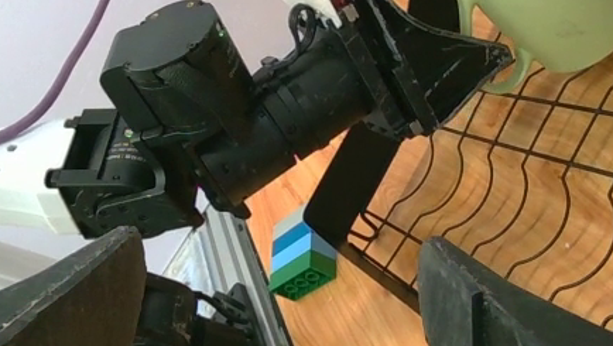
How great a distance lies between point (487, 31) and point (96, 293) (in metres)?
0.481

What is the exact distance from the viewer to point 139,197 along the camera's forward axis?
1.173 feet

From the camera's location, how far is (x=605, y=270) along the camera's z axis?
35.4 cm

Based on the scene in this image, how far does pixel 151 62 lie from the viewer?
0.308 metres

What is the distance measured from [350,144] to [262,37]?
32.5 cm

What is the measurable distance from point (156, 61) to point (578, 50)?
0.264 m

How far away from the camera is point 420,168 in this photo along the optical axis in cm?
53.4

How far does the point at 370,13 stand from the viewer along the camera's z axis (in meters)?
0.345

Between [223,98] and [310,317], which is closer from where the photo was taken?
[223,98]

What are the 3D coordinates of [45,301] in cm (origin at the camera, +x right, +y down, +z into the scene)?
(-4.1, 2.0, 9.6)

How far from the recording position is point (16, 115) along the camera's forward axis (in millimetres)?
748

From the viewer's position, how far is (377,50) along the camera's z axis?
1.168ft

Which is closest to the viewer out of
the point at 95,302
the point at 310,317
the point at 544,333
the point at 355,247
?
the point at 544,333

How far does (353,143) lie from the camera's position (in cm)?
51.1

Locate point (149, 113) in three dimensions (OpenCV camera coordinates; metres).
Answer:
(-0.086, -0.033, 0.332)

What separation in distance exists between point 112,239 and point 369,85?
24.4 centimetres

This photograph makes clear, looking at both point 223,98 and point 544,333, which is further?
point 223,98

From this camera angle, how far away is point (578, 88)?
1.405 feet

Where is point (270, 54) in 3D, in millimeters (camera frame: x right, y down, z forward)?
(-47, -155, 794)

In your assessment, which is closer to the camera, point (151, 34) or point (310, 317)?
point (151, 34)

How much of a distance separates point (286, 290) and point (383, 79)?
0.294m

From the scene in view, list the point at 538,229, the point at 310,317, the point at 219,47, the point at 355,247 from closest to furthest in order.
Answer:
the point at 219,47, the point at 538,229, the point at 355,247, the point at 310,317
